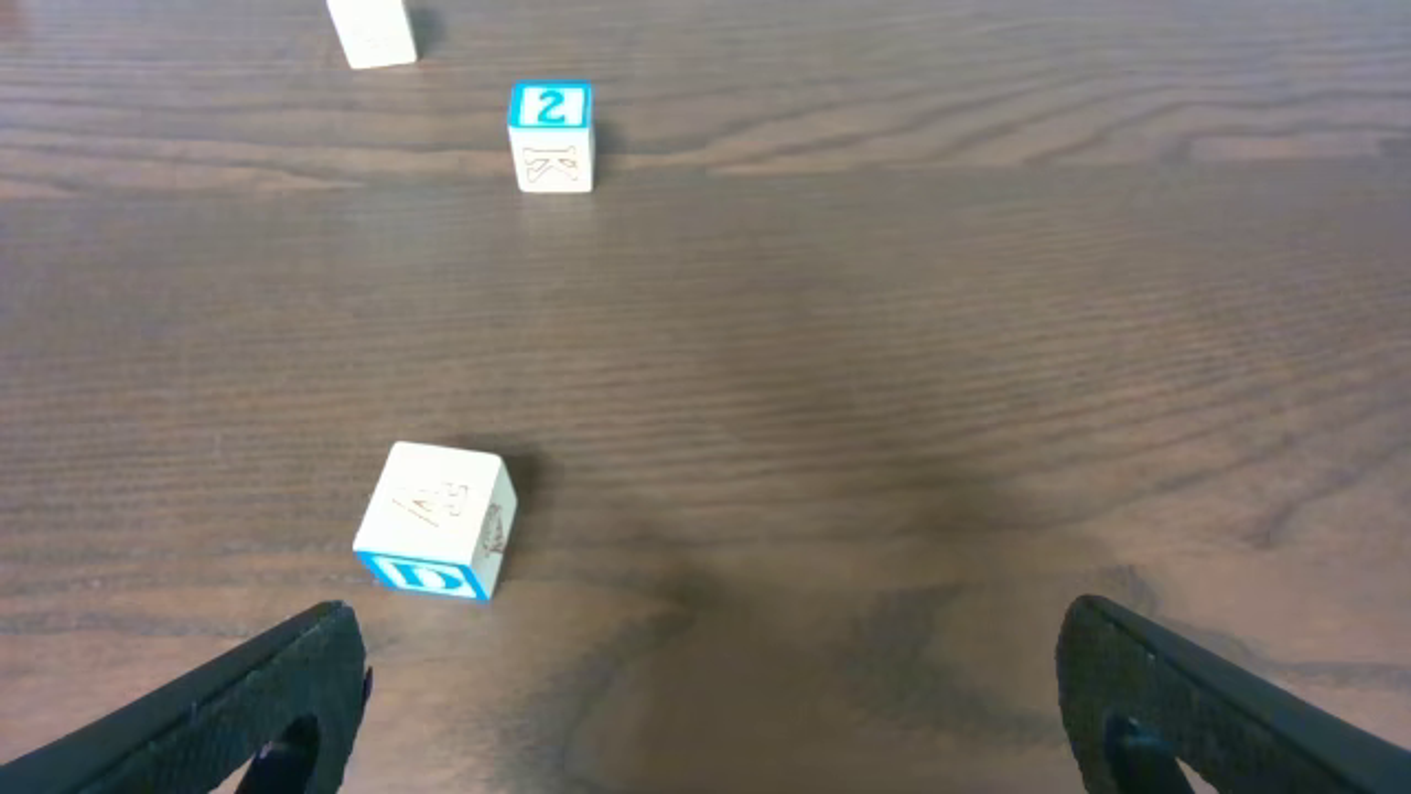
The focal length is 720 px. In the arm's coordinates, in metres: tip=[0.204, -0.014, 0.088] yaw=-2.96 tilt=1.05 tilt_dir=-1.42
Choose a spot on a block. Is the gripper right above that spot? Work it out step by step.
Block: at (437, 519)
Where the gripper would land: (680, 768)
Gap right in the image ≈ -0.062 m
Gap up in the image ≈ 0.050 m
Image right, in the arm's axes = (cos(yaw), sin(yaw)) = (cos(-2.96), sin(-2.96)) = (-0.984, -0.181)
Image up, in the arm's axes = (-sin(yaw), cos(yaw)) = (0.181, -0.984)
Move = gap right × image right + gap up × image up = -0.062 × (-0.984, -0.181) + 0.050 × (0.181, -0.984) = (0.070, -0.038) m
New position = tip + move = (0.204, -0.014) + (0.070, -0.038) = (0.274, -0.052) m
Distance to move = √(0.070² + (-0.038)²) = 0.080 m
Lined up (within 0.02 m)? 0.080 ≥ 0.02, so no
